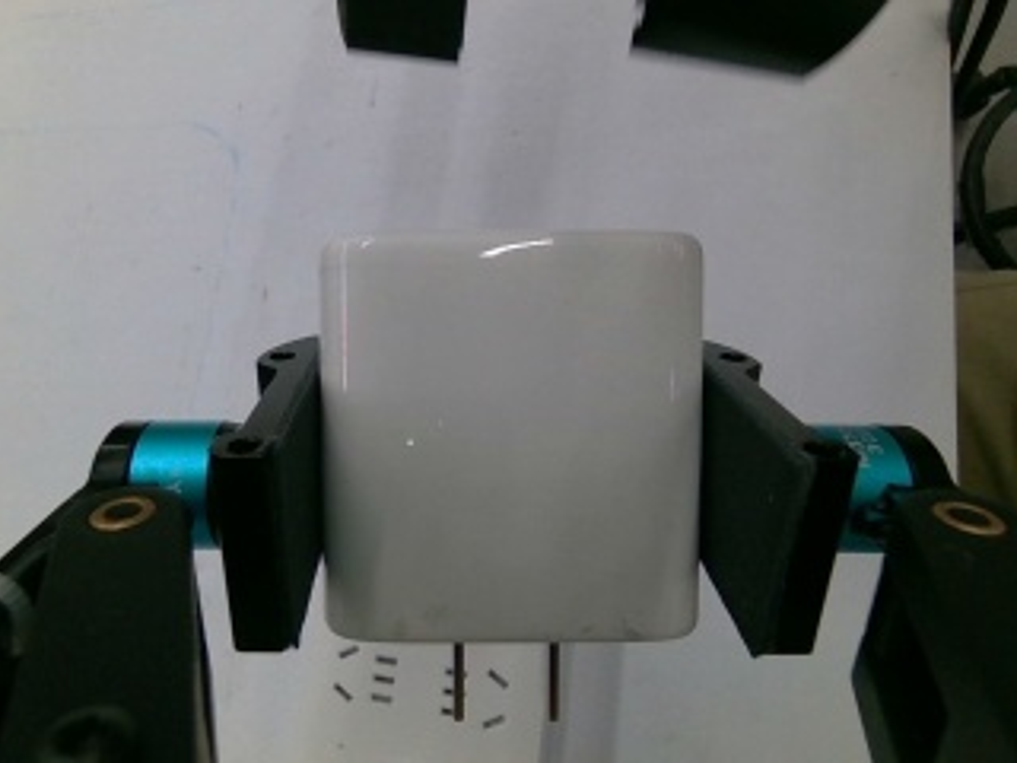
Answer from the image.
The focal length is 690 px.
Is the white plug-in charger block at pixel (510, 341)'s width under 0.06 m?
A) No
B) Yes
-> B
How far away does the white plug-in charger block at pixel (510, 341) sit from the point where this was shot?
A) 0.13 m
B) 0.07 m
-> B
